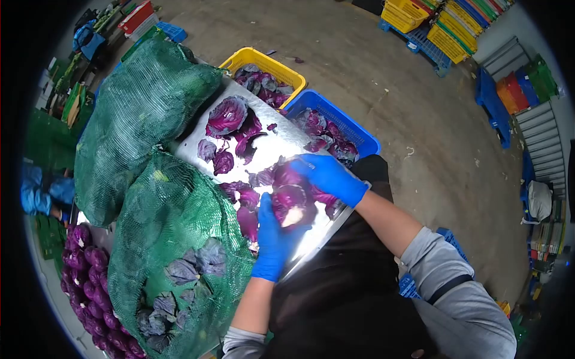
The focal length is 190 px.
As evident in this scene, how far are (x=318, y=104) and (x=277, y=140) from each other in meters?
0.777

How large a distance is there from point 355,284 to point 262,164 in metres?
0.375

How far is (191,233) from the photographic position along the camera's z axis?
441mm

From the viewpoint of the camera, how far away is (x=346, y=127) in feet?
3.909

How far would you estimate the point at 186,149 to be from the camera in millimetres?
487

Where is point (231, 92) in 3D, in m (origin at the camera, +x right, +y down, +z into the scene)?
(-0.228, -0.284, 0.510)

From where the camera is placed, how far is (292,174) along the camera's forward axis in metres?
0.402

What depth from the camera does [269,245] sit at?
33.9 cm

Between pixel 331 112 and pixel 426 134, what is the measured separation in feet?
3.809

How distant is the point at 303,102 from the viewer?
118.0cm

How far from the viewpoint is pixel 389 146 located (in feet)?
4.779

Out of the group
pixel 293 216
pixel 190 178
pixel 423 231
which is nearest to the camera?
pixel 423 231

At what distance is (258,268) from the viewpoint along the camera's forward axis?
1.083ft

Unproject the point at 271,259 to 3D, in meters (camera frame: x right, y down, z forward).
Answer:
(-0.061, 0.150, 0.328)

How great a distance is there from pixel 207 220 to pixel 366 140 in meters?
1.028

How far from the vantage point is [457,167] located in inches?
60.89

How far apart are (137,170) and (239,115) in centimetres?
35.3

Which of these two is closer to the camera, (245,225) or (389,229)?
(389,229)

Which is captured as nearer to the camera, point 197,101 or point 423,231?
point 423,231

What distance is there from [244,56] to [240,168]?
44.35 inches

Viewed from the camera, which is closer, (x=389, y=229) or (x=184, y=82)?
(x=389, y=229)

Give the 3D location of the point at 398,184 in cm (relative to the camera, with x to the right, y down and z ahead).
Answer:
(82.1, 2.5, 143.4)

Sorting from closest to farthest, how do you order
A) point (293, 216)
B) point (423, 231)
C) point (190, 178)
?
point (423, 231)
point (293, 216)
point (190, 178)
